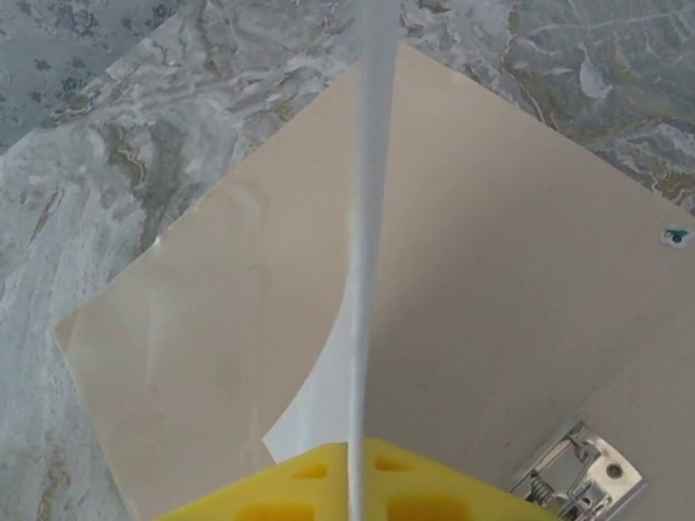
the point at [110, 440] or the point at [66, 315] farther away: the point at [66, 315]
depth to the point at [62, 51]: 0.51 m
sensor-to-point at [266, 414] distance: 0.28 m
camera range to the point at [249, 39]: 0.43 m
